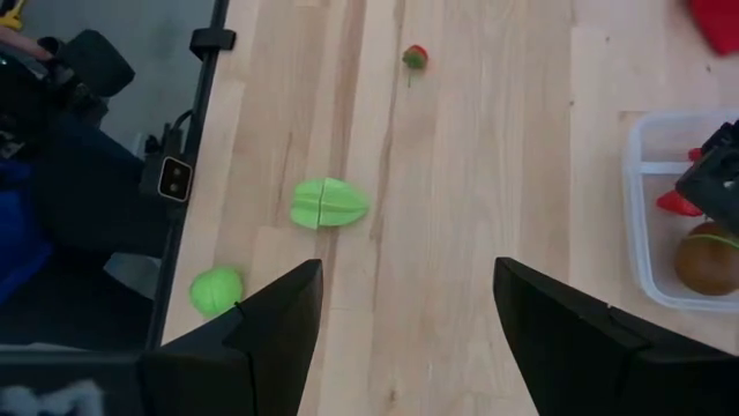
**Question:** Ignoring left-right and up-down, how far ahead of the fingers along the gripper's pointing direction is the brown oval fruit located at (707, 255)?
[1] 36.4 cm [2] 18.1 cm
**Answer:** 2

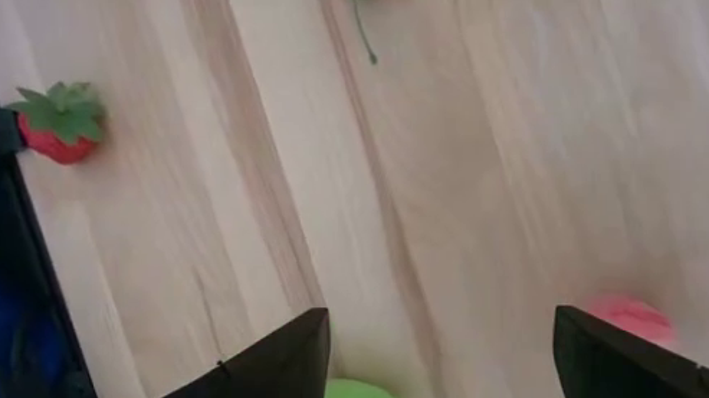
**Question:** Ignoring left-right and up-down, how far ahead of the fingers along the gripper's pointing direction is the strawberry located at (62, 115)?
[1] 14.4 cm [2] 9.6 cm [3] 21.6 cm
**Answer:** 1

